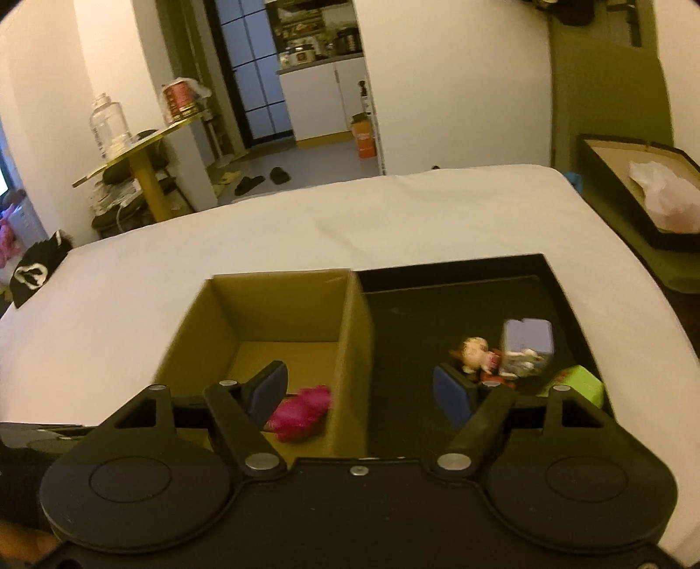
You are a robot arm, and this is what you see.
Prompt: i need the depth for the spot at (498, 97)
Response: Estimated at 126.3 cm.

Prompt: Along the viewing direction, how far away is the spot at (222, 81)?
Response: I'd say 259.1 cm.

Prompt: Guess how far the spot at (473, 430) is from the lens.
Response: Depth: 6.7 cm.

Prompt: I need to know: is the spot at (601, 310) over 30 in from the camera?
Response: No

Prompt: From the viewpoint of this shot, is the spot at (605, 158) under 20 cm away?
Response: No

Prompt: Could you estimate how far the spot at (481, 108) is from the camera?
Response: About 131.3 cm from the camera.

